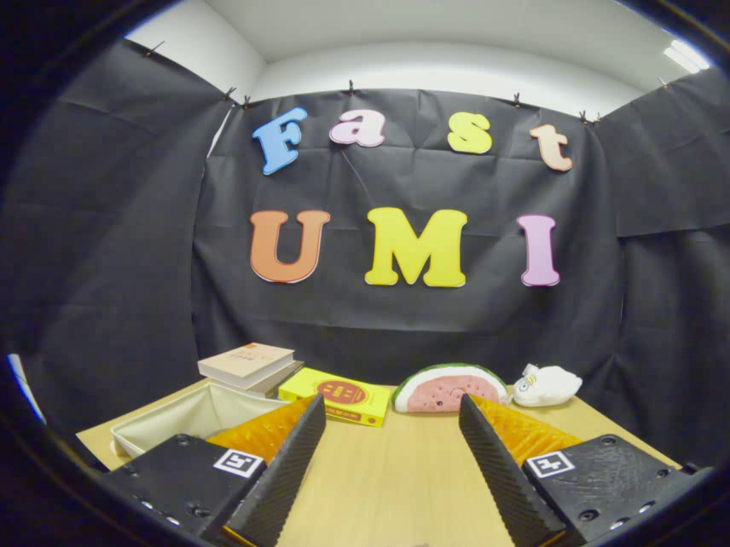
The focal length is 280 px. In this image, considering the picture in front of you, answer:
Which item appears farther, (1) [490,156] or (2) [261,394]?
(1) [490,156]

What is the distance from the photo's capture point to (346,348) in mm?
958

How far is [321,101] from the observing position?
106.8 centimetres

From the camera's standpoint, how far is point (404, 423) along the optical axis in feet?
1.870

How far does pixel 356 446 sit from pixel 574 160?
1.429m

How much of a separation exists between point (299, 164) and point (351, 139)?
9.79 inches

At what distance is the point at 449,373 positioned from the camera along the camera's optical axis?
0.627 meters

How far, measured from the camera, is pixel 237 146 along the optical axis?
44.61 inches

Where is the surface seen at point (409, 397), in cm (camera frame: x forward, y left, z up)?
(61.1, -10.2, -35.3)

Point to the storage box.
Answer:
(191, 417)

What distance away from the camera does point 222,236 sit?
1058mm

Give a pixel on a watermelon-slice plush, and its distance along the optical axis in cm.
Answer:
[450, 389], 59.8 cm

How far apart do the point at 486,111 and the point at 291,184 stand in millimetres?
945

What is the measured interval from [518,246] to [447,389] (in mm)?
647

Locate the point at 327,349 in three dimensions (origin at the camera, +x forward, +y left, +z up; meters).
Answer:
(0.966, 0.141, -0.317)

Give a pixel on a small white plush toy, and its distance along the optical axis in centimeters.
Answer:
[547,385], 53.5 centimeters

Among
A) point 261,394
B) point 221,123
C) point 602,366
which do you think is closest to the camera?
point 261,394

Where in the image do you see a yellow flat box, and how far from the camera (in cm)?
[340,396], 61.6 cm

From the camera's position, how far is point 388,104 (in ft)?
3.307

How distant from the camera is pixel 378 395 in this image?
65.2 centimetres

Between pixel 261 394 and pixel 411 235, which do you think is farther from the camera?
pixel 411 235
